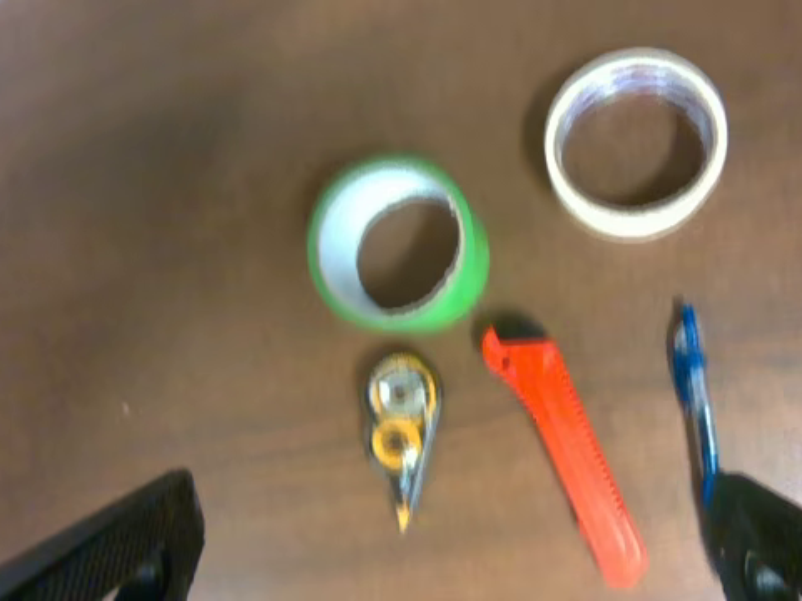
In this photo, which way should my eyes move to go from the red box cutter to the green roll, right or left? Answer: Left.
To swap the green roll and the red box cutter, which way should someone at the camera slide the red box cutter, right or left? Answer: Left.
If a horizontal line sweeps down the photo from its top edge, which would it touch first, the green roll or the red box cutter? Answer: The green roll.
